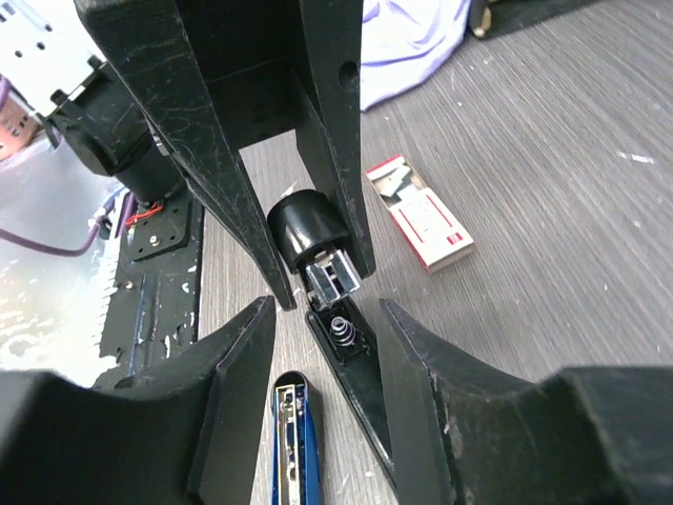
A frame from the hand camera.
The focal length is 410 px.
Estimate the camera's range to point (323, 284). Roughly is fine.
around 0.16 m
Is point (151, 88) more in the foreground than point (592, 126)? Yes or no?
yes
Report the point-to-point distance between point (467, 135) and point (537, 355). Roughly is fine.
around 0.21 m
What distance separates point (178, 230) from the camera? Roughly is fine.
around 0.43 m
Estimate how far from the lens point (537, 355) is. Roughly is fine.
around 0.25 m
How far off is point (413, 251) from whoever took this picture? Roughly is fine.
around 0.32 m
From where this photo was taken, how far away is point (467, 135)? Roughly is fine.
around 0.38 m
